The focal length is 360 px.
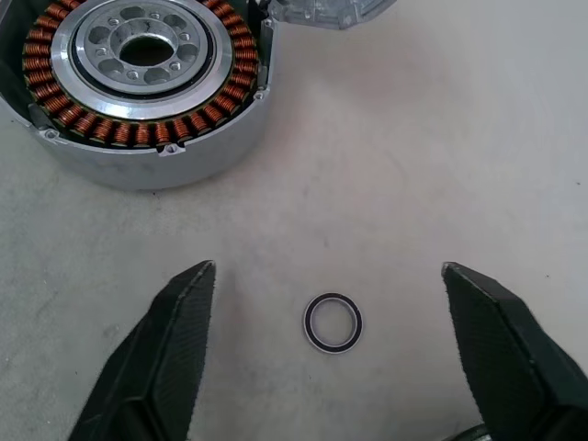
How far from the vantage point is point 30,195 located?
121 millimetres

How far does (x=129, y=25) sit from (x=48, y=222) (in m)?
0.073

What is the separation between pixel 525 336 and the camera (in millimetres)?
69

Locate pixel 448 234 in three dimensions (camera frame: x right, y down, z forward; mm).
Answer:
(62, 6, 140)

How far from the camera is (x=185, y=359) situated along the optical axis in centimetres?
7.4

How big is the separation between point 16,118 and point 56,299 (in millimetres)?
54

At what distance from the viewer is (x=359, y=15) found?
0.107 metres

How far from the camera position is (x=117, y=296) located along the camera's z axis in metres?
0.113

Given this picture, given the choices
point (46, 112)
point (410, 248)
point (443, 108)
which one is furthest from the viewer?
point (443, 108)

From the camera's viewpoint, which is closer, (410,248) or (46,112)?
(46,112)

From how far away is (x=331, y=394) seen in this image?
0.370 ft

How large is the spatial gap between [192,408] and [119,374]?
2.2cm

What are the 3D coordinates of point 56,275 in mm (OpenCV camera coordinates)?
(-73, 17, 113)

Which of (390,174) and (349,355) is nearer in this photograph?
(349,355)

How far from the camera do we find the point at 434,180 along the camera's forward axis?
0.489 ft

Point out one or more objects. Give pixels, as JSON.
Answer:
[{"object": "tiny metal ring", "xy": [333, 322]}]

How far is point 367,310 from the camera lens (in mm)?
124

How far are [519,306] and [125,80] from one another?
12.6 cm
